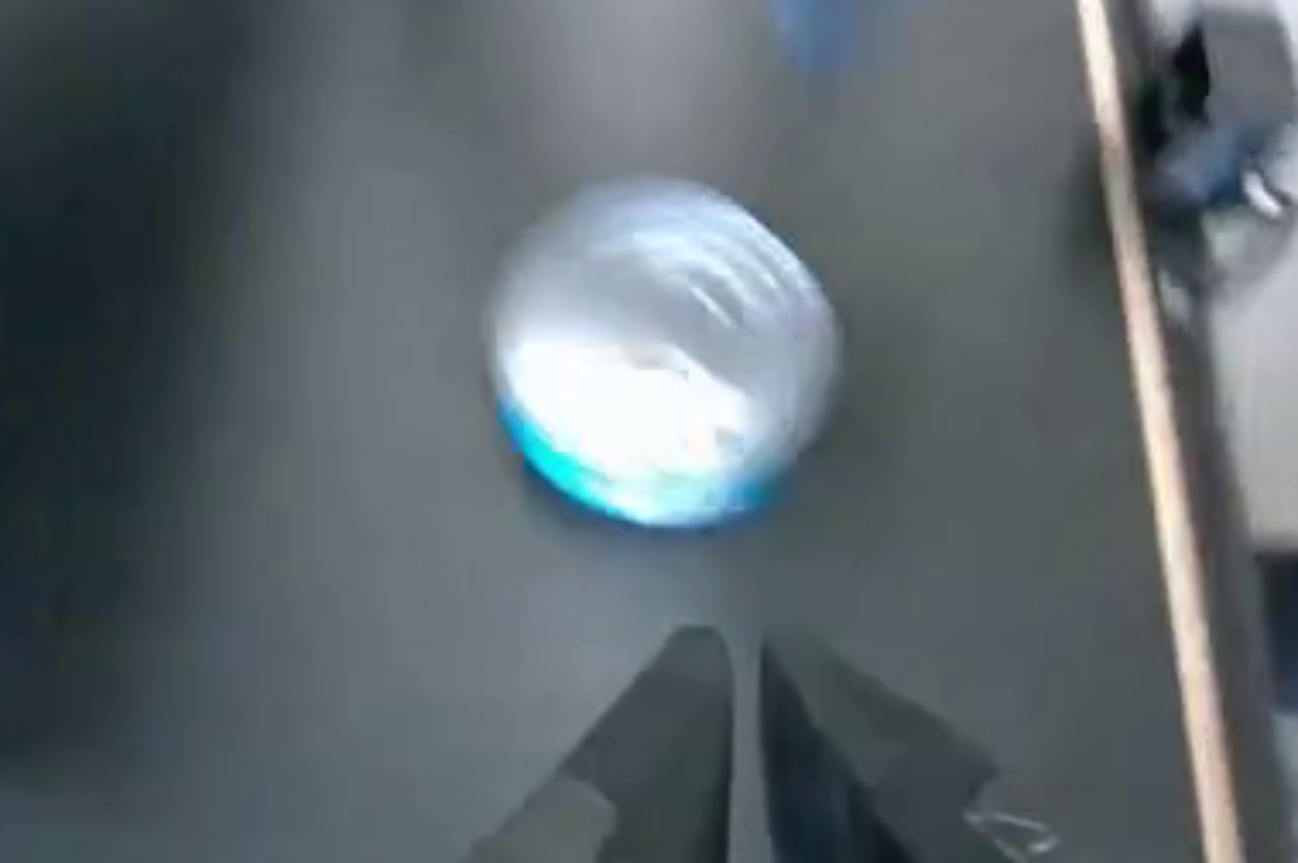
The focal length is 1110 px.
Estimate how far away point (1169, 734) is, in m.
0.305
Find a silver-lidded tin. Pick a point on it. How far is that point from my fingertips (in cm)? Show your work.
Where the fingertips would meet: at (746, 671), depth: about 11.0 cm
Silver-lidded tin: at (669, 330), depth: about 30.7 cm
Ahead = object depth - fingertip depth = 30.7 - 11.0 = 19.7 cm
Right of the fingertips: about -0.3 cm
Down from the fingertips: about -6.0 cm
Straight-line distance = sqrt(ahead^2 + right^2 + down^2) = sqrt(19.7^2 + (-0.3)^2 + (-6.0)^2) = 20.6 cm
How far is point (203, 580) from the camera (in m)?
0.296
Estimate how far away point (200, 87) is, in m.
0.348
